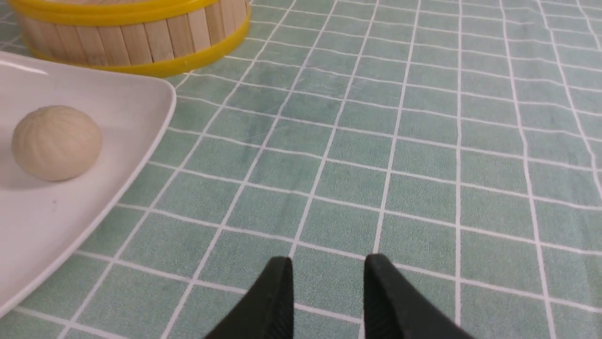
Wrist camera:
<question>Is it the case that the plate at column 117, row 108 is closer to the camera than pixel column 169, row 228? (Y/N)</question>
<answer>N</answer>
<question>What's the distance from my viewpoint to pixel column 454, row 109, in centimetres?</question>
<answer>About 36.4 centimetres</answer>
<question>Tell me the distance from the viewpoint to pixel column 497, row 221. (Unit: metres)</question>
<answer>About 0.276 metres</answer>
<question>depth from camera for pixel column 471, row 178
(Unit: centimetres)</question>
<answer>About 30.3 centimetres</answer>
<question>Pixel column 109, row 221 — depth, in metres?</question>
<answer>About 0.268 metres</answer>
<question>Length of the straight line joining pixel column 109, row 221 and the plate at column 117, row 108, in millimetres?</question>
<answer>About 112 millimetres</answer>
